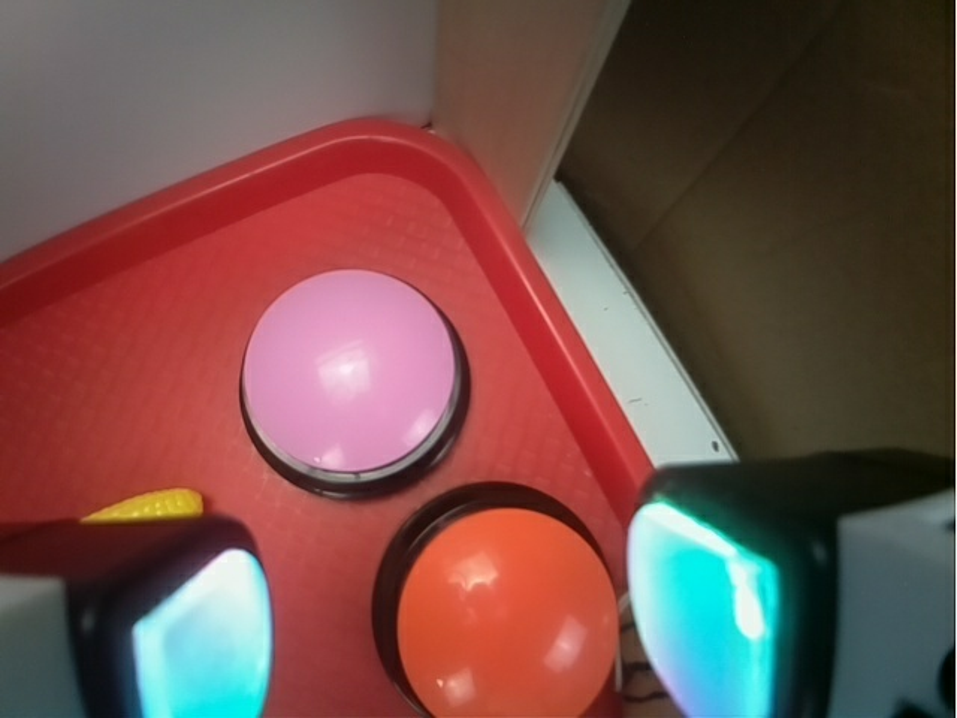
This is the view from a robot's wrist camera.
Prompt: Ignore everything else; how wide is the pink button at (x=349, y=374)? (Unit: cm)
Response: About 7.0 centimetres.

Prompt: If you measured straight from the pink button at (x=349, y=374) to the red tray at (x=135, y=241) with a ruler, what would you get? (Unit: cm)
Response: About 11.8 centimetres.

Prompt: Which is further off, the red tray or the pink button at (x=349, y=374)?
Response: The red tray.

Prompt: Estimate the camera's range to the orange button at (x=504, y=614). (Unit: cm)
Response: About 14.7 centimetres.

